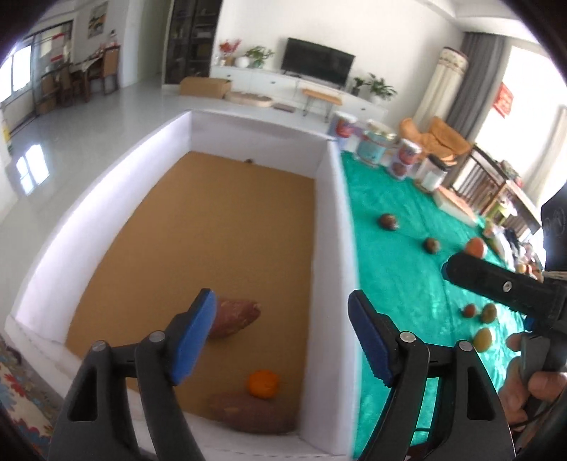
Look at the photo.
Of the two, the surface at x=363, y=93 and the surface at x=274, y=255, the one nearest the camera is the surface at x=274, y=255.
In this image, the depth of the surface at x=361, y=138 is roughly fifty-five centimetres.
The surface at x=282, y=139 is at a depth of thirty-nine centimetres.
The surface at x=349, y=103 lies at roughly two hundred twenty-nine centimetres from the camera.
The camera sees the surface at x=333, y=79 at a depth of two hundred twenty-two centimetres.
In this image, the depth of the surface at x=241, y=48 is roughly two hundred five centimetres.
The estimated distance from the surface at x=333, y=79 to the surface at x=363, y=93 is forty-three centimetres.
